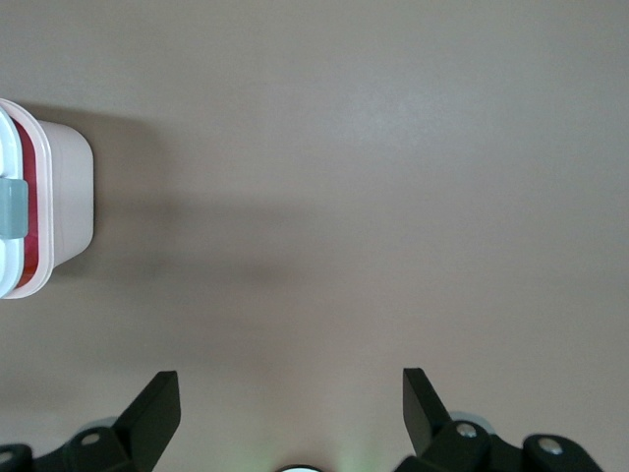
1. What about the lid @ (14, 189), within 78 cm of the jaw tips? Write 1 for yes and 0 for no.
1
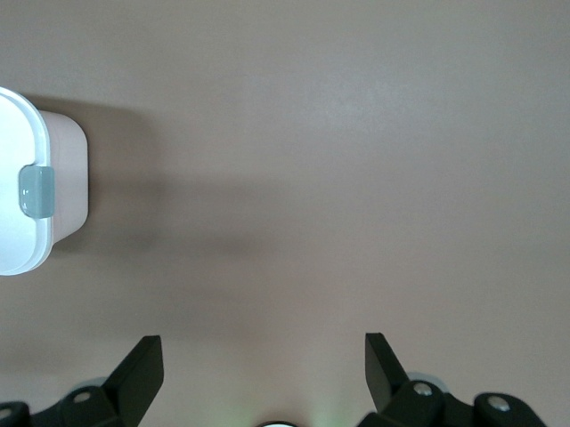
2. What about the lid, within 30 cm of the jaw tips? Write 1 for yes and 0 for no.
0
